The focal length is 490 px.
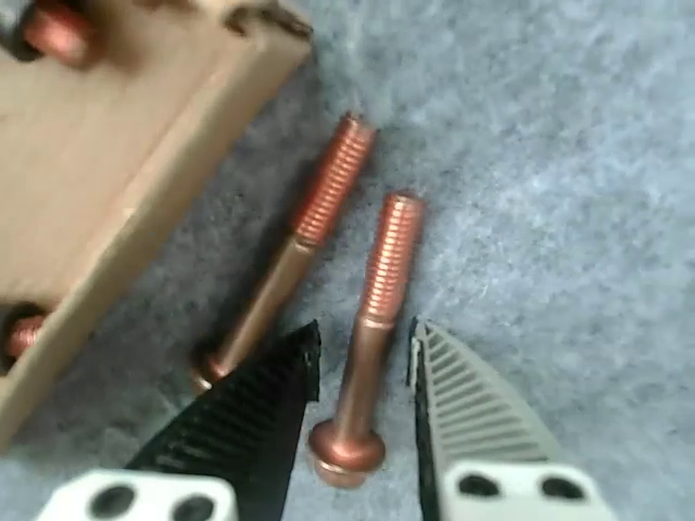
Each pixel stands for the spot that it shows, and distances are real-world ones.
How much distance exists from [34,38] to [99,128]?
22 mm

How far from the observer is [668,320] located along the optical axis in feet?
0.389

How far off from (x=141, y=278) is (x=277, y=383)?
1.78 inches

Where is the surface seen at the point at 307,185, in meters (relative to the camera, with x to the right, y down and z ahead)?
(-0.009, -0.017, 0.110)

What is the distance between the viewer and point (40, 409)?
139 millimetres

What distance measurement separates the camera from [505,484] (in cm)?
7.5

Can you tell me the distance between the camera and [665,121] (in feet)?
0.334

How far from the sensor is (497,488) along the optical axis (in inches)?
2.96

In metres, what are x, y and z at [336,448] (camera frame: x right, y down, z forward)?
(-0.003, 0.049, 0.129)

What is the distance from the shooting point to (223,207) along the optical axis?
0.114m

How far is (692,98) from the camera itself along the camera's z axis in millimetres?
100

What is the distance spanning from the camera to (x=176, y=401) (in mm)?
136

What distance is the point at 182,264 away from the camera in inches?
4.71

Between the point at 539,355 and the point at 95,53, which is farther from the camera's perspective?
the point at 539,355

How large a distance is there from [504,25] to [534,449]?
0.261 ft

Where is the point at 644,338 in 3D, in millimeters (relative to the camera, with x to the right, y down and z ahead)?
(73, 19, 121)

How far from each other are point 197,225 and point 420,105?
0.058 meters

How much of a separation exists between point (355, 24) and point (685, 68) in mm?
67

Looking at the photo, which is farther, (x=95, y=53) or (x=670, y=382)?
(x=670, y=382)
